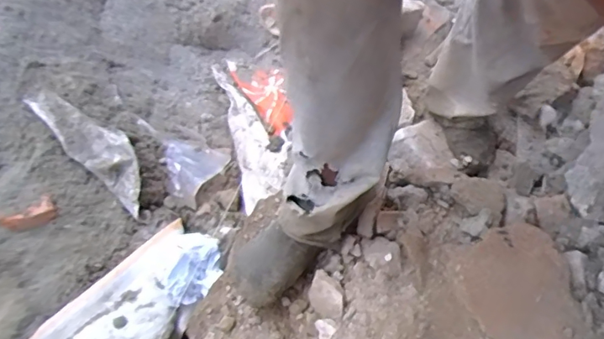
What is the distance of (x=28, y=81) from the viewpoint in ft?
2.876

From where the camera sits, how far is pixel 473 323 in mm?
670

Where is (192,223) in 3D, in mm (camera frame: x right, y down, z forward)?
(-196, 98, 909)

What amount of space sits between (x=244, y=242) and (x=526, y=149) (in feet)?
1.928

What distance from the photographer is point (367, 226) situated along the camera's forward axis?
752 millimetres

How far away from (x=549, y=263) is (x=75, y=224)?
0.728 m

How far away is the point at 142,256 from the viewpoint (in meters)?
0.799

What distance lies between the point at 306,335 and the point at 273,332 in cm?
4.6

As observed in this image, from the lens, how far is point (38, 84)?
0.871 meters

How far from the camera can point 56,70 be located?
2.928ft

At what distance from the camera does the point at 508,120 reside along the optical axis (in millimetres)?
989

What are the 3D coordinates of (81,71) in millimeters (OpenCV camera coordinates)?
(-395, -175, 918)

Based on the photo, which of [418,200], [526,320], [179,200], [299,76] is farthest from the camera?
[179,200]

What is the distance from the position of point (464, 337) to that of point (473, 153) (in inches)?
14.77

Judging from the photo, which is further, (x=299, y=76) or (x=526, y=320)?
(x=526, y=320)

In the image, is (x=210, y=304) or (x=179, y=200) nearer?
(x=210, y=304)

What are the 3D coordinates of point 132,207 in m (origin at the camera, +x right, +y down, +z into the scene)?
(-0.285, 0.065, 0.855)

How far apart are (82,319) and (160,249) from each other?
0.150 m

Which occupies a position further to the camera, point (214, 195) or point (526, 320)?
point (214, 195)

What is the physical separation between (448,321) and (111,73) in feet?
2.428

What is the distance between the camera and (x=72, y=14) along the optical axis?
3.085ft

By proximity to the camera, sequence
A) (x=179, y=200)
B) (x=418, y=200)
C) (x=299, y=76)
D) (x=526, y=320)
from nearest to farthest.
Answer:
1. (x=299, y=76)
2. (x=526, y=320)
3. (x=418, y=200)
4. (x=179, y=200)

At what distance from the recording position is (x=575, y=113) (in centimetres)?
97.7
